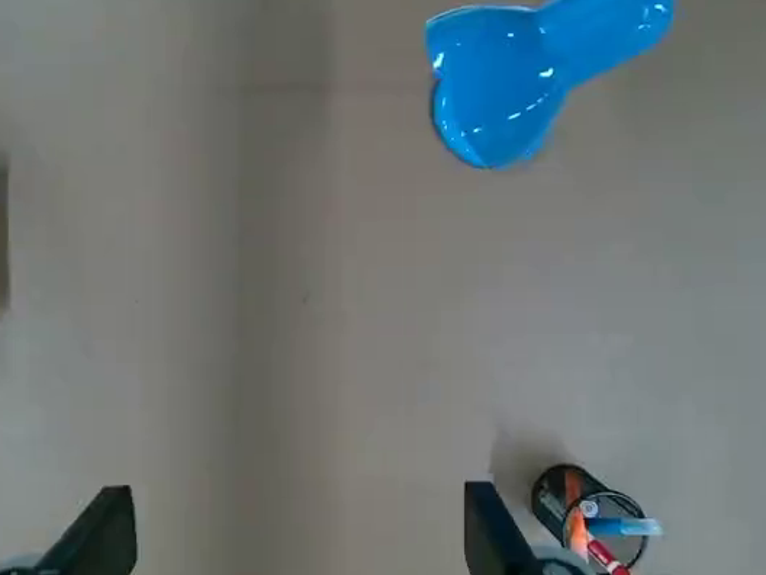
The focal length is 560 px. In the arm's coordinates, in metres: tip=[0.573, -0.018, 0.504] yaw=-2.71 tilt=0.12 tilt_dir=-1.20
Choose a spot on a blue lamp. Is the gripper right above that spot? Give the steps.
Blue lamp: at (505, 63)
Spot straight below the gripper: (327, 339)
Offset right in the picture ≈ 0.113 m
Offset up in the picture ≈ 0.191 m
Picture right, in the arm's axes = (cos(yaw), sin(yaw)) = (cos(-2.71), sin(-2.71)) = (-0.908, -0.418)
Picture up, in the arm's axes = (-sin(yaw), cos(yaw)) = (0.418, -0.908)
Move = offset right * picture right + offset up * picture up = 0.113 * (-0.908, -0.418) + 0.191 * (0.418, -0.908) = (-0.023, -0.221) m
Target = tip + move = (0.573, -0.018) + (-0.023, -0.221) = (0.550, -0.239) m
Distance to move = sqrt((-0.023)^2 + (-0.221)^2) = 0.222 m
Lined up (within 0.02 m)? 0.222 >= 0.02, so no
